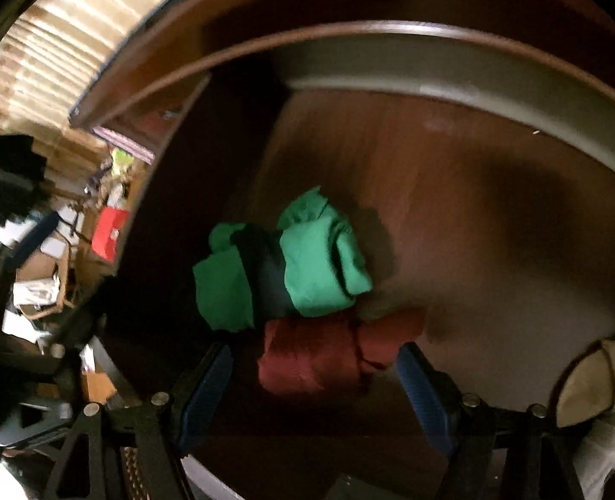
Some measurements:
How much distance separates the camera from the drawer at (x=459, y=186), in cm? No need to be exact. Its depth is about 15 centimetres.
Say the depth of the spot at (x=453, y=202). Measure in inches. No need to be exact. 6 inches, roughly.
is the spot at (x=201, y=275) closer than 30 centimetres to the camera yes
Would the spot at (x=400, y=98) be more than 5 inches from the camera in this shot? yes
